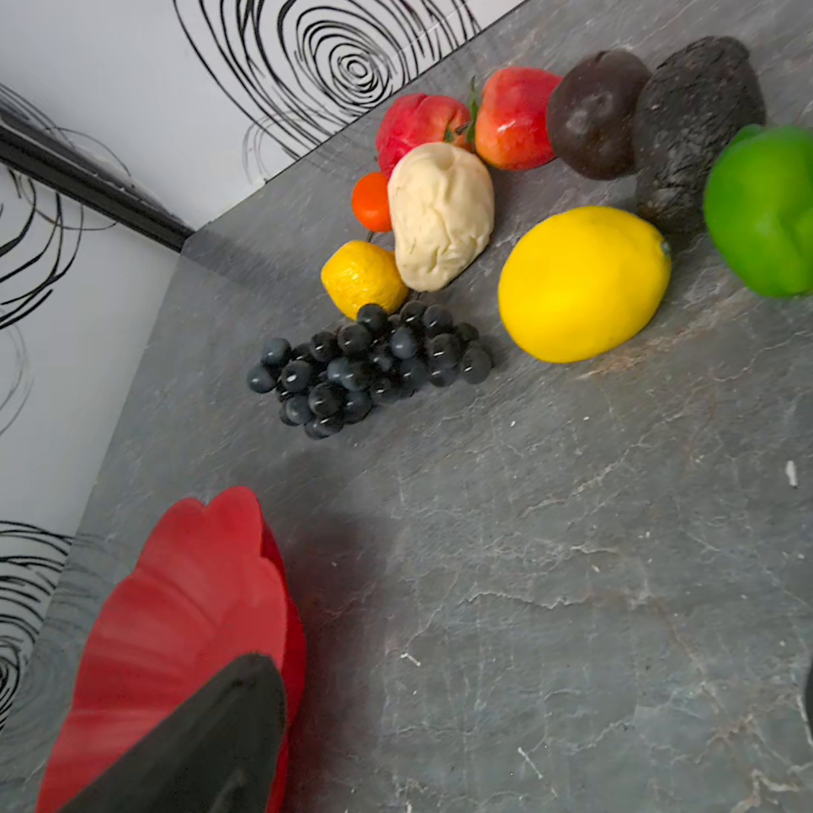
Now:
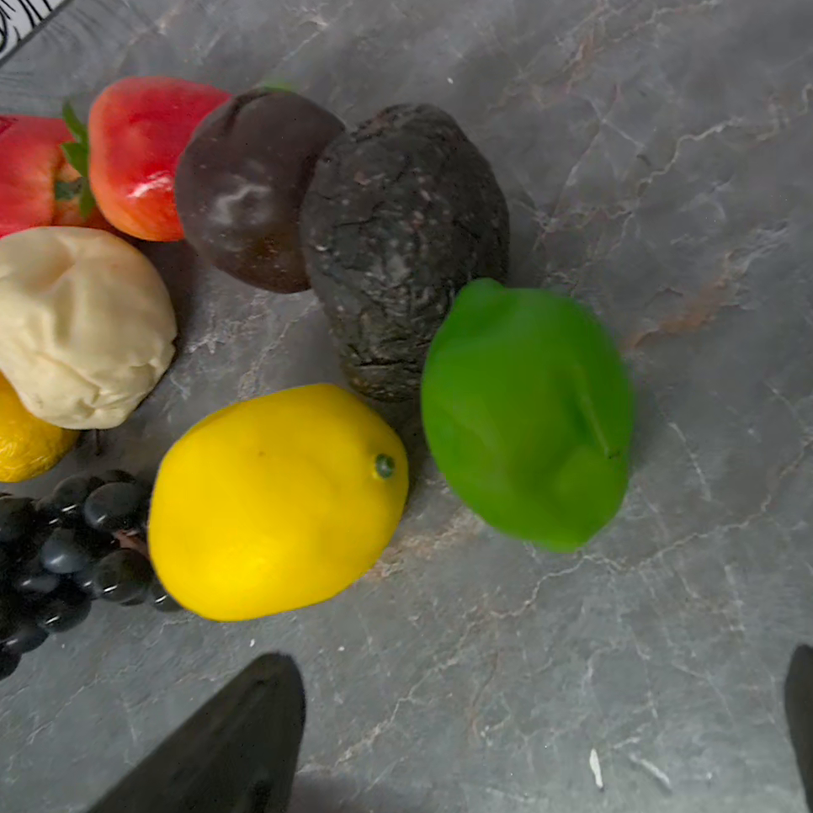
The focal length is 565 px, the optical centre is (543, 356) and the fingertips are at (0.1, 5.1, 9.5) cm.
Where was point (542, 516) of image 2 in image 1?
[788, 242]
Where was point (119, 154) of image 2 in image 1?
[502, 101]
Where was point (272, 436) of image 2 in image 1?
[599, 215]
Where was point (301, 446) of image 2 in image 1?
[616, 222]
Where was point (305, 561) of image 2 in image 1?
[609, 291]
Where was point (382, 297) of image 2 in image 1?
[689, 133]
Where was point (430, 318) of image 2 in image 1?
[716, 148]
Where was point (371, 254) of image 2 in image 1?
[689, 104]
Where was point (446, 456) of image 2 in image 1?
[723, 213]
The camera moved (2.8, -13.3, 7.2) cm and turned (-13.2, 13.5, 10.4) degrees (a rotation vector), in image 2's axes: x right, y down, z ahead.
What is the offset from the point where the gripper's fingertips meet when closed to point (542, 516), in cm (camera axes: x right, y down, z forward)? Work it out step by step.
In image 1: (788, 242)
Lens distortion: small
Corrected for the turn = (788, 242) rotated by (13.2, -13.5, -10.4) degrees = (619, 78)
Disparity in y = 78 − 516 = -438 px
Pixels from centre = 78 − 356 = -278 px
Depth = (focal length × move down − pixels from centre × move ahead) ÷ disparity = (565 × (-13.3) − (-278) × 7.2) ÷ (-438) = (-7514.5 − (-2001.6)) ÷ (-438) = -5512.9 ÷ (-438) = 12.6 cm
Right of the camera ≈ 0.0 cm
Down from the camera ≈ 3.3 cm
Offset = (right, down, depth) − fingertips = (0.0, 3.3, 12.6) − (0.1, 5.1, 9.5) = (-0.1, -1.8, 3.1) cm
Is that point where the fingertips would close? no
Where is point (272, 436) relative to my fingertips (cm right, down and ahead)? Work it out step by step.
In image 1: (599, 215)
Lens distortion: small
Corrected for the turn = (599, 215) rotated by (13.2, -13.5, -10.4) degrees = (422, 67)
Disparity in y = 67 − 436 = -369 px
Pixels from centre = 67 − 356 = -289 px
Depth = (focal length × move down − pixels from centre × move ahead) ÷ disparity = (565 × (-13.3) − (-289) × 7.2) ÷ (-369) = (-7514.5 − (-2080.8)) ÷ (-369) = -5433.7 ÷ (-369) = 14.7 cm
Right of the camera ≈ -7.0 cm
Down from the camera ≈ 1.9 cm
Offset = (right, down, depth) − fingertips = (-7.0, 1.9, 14.7) − (0.1, 5.1, 9.5) = (-7.1, -3.2, 5.2) cm
Is that point where the fingertips would close? no
